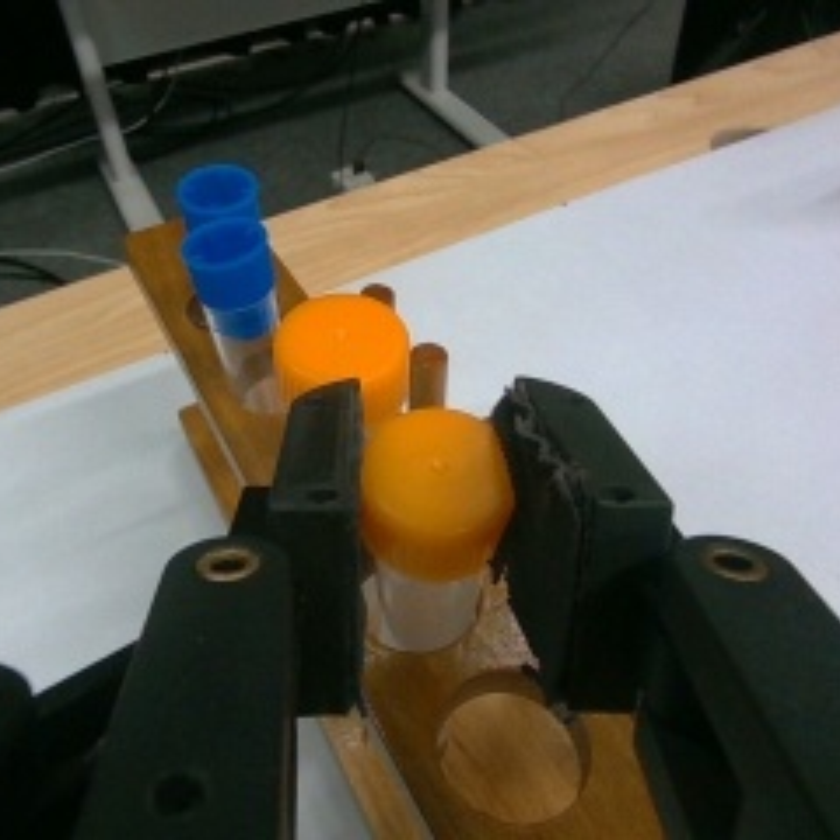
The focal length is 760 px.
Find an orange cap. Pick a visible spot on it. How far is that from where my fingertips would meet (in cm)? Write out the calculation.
Where the fingertips would meet: at (428, 471), depth ~ 11.4 cm
Orange cap: at (341, 337), depth ~ 9.7 cm
Ahead = object depth - fingertip depth = 9.7 - 11.4 = -1.7 cm
Right of the fingertips ~ -1.3 cm
Down from the fingertips ~ -1.8 cm
Distance = sqrt(ahead**2 + right**2 + down**2) = sqrt((-1.7)**2 + (-1.3)**2 + (-1.8)**2) = 2.8 cm
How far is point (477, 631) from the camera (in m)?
0.106
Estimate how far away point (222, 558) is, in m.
0.072
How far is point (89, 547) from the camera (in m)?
0.245
